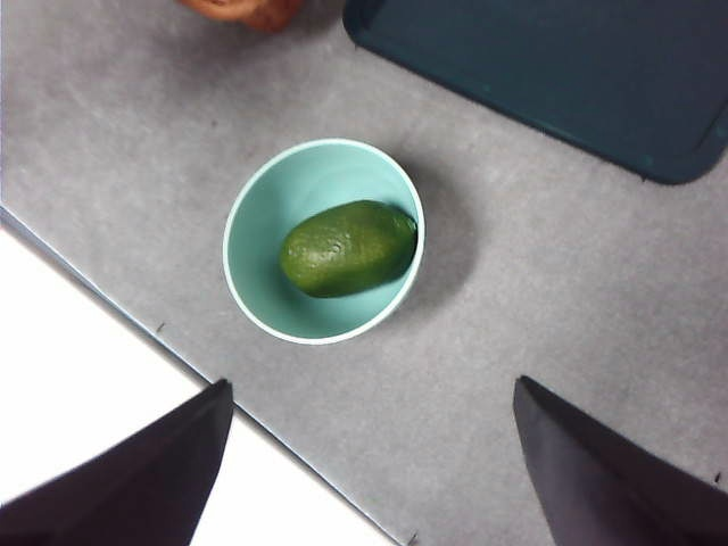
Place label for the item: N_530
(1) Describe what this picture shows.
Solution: A green, oval fruit or vegetable sits in a light teal bowl on a grey surface, with part of a dark tray and a reddish-orange object at the top and two dark gripper fingers at the bottom.
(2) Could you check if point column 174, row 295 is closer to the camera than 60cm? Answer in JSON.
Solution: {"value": true}
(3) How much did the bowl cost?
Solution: Can't tell from the photo.
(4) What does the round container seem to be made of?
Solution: Plastic, it seems.
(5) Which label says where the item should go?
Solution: The item should go to N_530.
